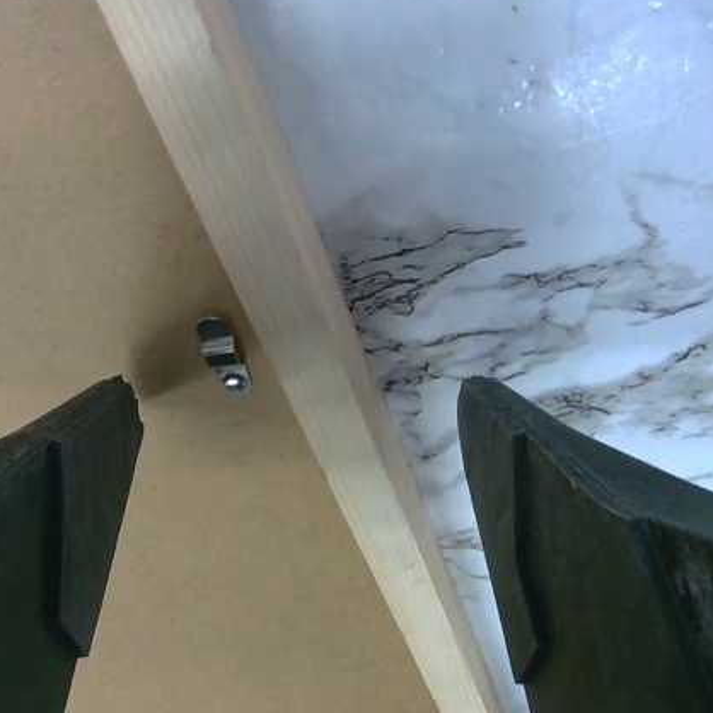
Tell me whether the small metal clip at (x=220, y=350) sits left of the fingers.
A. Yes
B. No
A
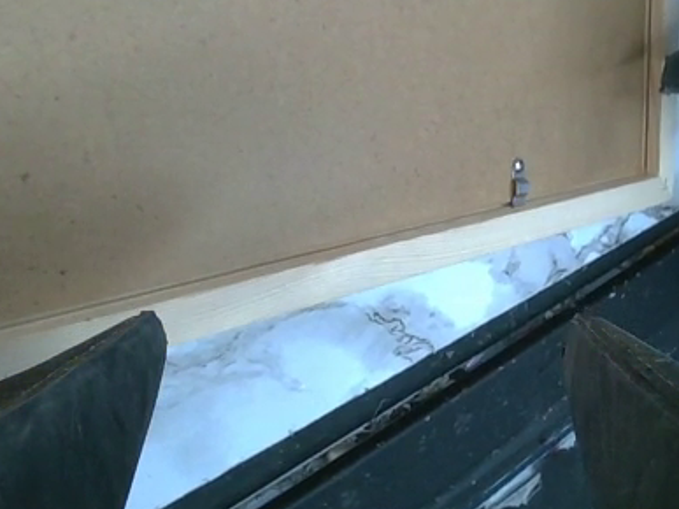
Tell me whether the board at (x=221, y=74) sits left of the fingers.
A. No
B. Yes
B
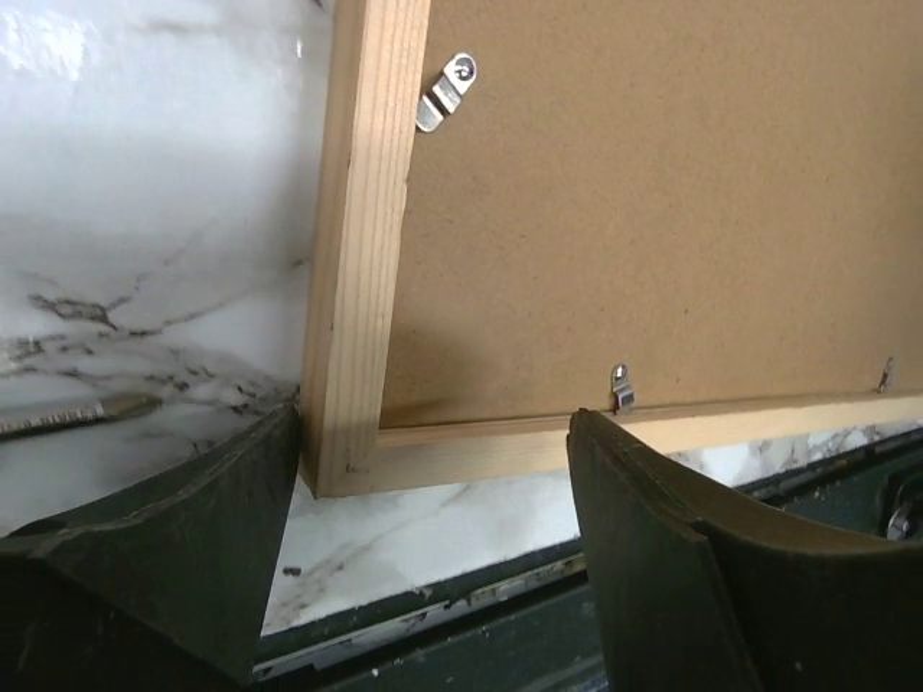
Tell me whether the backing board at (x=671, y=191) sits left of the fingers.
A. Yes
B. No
B
